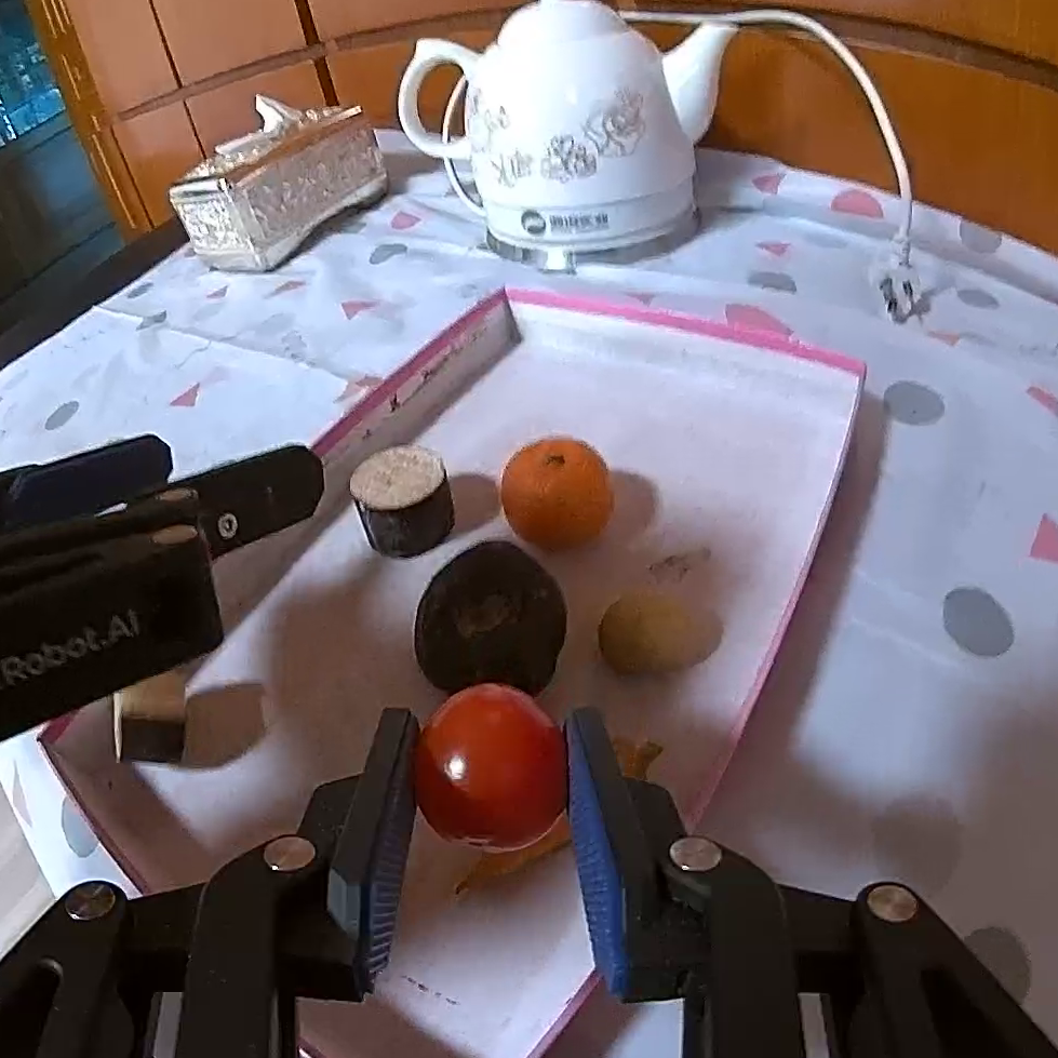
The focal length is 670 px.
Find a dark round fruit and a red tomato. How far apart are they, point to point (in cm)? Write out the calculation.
Dark round fruit: at (489, 617), depth ≈ 19.1 cm
Red tomato: at (492, 765), depth ≈ 10.6 cm
Offset across the image ≈ 1.6 cm
Depth offset = 19.1 - 10.6 = 8.5 cm
Total distance = √(offset across the image² + depth offset²) = √(1.6² + 8.5²) = 8.6 cm
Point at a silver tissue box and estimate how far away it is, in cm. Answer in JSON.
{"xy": [276, 201], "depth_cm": 47.4}
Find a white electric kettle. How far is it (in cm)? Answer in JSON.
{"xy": [580, 142], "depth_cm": 32.6}
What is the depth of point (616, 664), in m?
0.193
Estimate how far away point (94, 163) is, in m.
1.893
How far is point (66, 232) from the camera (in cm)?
297.0
